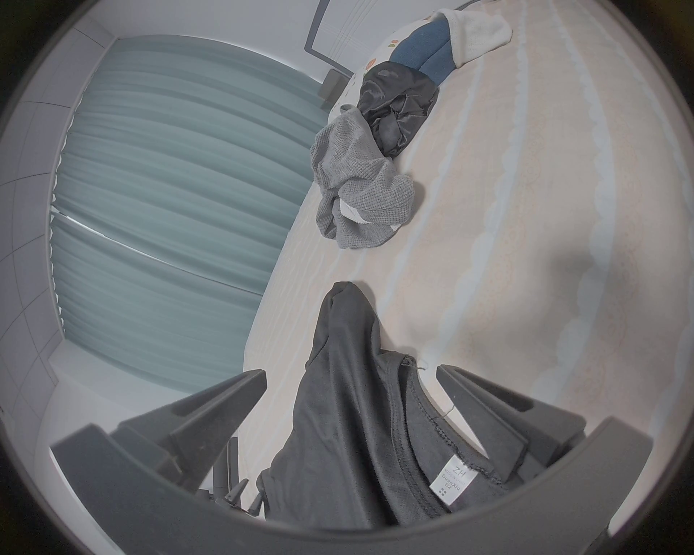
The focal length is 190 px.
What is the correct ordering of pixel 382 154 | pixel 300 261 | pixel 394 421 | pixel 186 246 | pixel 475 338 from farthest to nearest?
pixel 186 246 > pixel 300 261 > pixel 382 154 > pixel 394 421 > pixel 475 338

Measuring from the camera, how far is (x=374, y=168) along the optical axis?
185 millimetres

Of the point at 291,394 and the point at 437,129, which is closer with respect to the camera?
the point at 437,129

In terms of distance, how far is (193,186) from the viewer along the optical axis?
981mm

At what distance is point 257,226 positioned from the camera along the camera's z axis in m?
1.26

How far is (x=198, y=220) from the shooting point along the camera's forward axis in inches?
42.82

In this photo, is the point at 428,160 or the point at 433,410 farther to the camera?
the point at 428,160

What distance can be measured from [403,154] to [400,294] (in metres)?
0.23

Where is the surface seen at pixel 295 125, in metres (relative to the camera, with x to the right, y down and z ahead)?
(-0.359, -1.079, 1.063)

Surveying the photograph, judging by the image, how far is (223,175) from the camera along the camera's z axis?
1034 mm

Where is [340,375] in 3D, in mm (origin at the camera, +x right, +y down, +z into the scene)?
(-6, 92, 165)

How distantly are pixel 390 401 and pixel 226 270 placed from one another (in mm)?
1530

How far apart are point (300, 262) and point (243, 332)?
1423mm

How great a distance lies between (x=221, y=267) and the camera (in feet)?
4.19

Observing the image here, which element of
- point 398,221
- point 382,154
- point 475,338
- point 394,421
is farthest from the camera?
point 382,154

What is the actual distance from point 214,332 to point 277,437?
1.59 meters

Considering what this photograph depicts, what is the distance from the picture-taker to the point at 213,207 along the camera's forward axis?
1.09 m

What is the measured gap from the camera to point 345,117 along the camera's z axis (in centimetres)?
21.3

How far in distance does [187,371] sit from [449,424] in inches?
97.05

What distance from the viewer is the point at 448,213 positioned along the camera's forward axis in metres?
0.15

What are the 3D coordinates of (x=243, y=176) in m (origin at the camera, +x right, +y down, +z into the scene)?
(-0.714, -0.703, 1.086)

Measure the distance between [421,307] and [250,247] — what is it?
4.668 ft

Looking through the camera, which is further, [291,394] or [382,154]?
[291,394]
